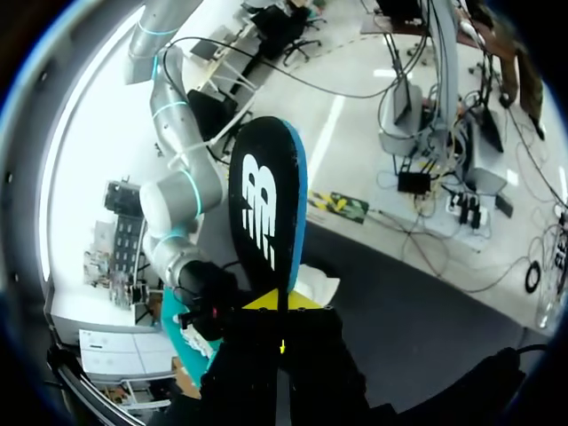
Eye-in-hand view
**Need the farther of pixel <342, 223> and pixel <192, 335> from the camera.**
pixel <342, 223>

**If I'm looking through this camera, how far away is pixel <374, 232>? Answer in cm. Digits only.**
105

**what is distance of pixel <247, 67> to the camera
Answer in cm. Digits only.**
247

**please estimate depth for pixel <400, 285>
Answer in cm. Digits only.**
31

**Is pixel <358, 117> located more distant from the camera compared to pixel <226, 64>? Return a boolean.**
false

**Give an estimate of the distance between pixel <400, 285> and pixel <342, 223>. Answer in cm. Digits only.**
91

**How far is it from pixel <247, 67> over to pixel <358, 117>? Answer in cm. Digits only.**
255

